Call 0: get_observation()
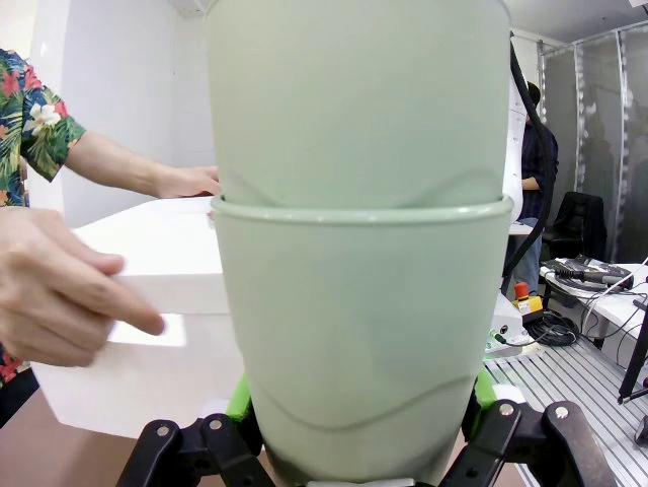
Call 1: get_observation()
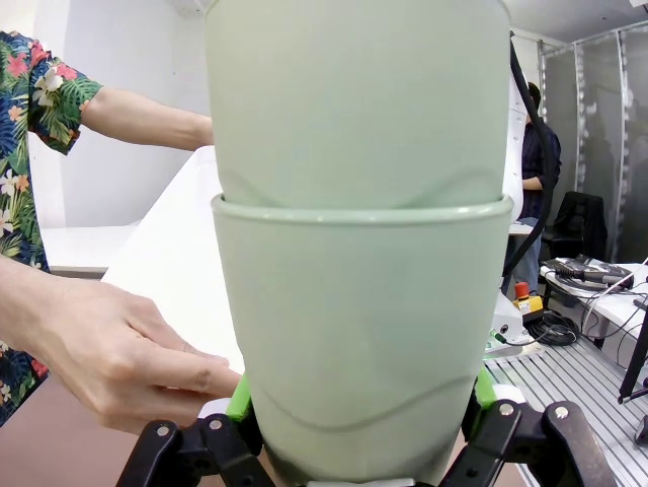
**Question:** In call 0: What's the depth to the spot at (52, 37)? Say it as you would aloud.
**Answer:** one hundred thirty centimetres

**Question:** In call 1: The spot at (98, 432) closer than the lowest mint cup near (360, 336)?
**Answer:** no

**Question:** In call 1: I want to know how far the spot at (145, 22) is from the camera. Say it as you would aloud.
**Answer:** two hundred fourteen centimetres

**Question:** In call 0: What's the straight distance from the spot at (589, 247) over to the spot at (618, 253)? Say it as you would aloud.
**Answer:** fifty-four centimetres

